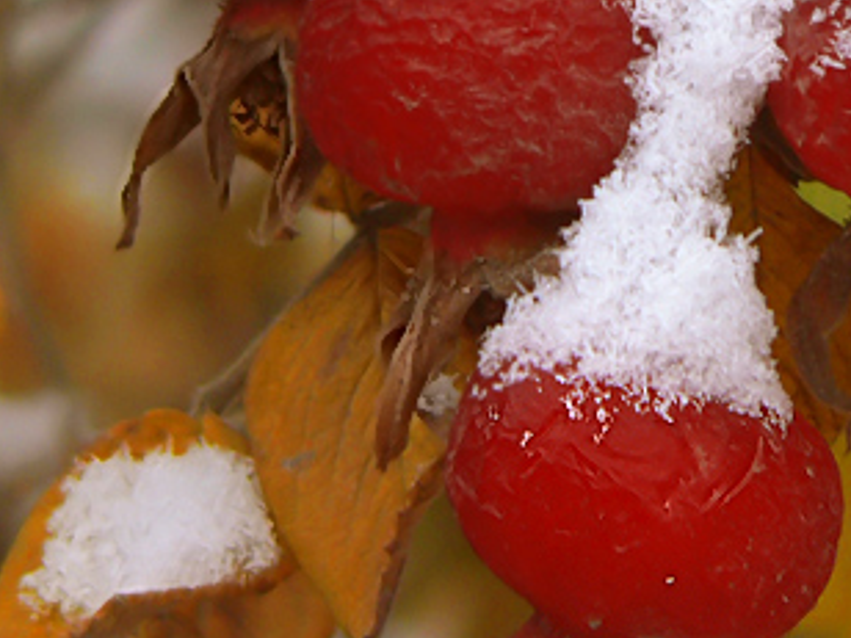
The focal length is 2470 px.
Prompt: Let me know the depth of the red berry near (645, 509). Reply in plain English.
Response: It's roughly 0.136 m from the lens.

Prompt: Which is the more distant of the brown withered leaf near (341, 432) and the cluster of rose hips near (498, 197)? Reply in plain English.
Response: It's the brown withered leaf.

